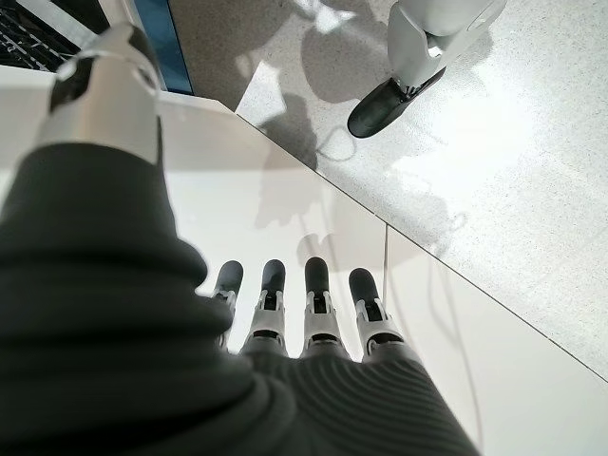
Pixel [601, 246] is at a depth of 51.4 centimeters.
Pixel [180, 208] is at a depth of 22.6 centimeters.
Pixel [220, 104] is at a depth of 54.9 centimeters.
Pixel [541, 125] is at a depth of 49.7 centimeters.
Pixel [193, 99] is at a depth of 48.3 centimeters.
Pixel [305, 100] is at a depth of 59.0 centimeters.
